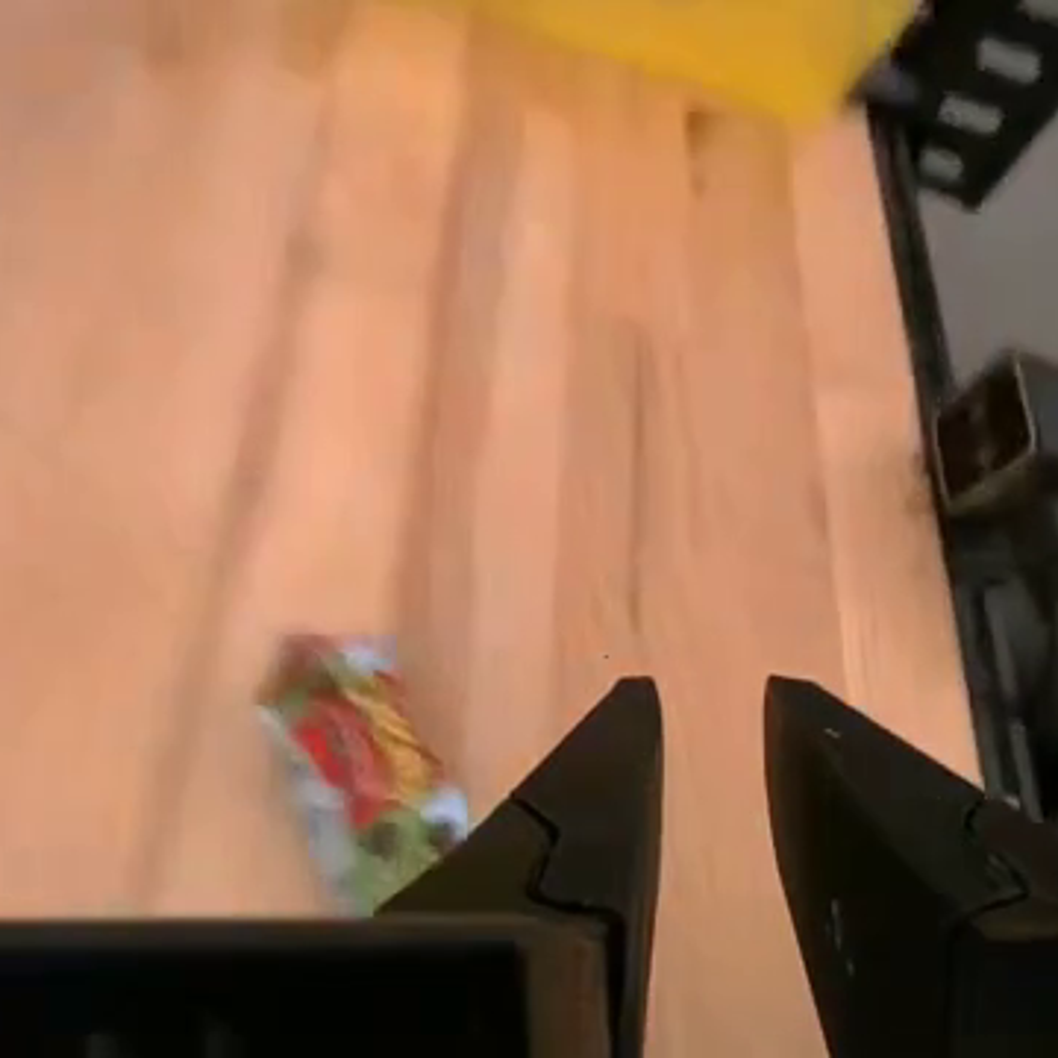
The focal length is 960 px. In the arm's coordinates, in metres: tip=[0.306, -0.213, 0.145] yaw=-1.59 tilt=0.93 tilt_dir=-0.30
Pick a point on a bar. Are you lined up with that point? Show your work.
Bar: at (351, 771)
Where the gripper would land if it went straight down: (445, 912)
Gap right in the image ≈ -0.029 m
Gap up in the image ≈ 0.027 m
Image right, in the arm's axes = (cos(yaw), sin(yaw)) = (cos(-1.59), sin(-1.59)) = (-0.019, -1.000)
Image up, in the arm's axes = (-sin(yaw), cos(yaw)) = (1.000, -0.019)
Move = gap right × image right + gap up × image up = -0.029 × (-0.019, -1.000) + 0.027 × (1.000, -0.019) = (0.028, 0.028) m
New position = tip + move = (0.306, -0.213) + (0.028, 0.028) = (0.334, -0.185) m
Distance to move = √(0.028² + 0.028²) = 0.040 m
Lined up (within 0.02 m)? 0.040 ≥ 0.02, so no
